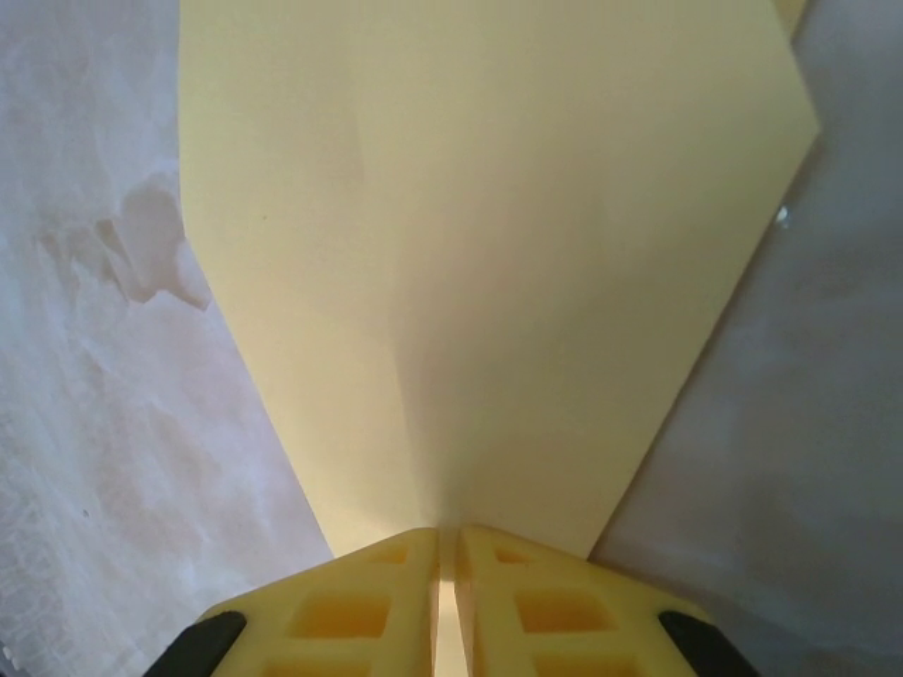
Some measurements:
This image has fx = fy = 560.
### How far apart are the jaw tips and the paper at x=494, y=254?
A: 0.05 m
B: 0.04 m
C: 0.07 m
A

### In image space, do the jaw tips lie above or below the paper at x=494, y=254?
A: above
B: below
B

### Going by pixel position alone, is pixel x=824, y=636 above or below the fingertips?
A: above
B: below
B

